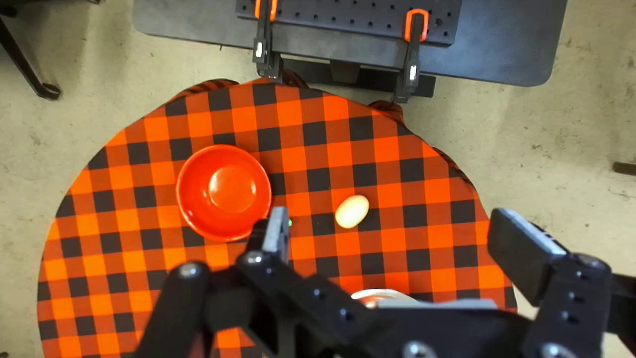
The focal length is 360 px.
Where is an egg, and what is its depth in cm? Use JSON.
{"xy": [352, 210], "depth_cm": 61.6}
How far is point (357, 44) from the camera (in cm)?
52.0
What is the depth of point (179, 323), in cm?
8.9
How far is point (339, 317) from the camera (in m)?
0.085
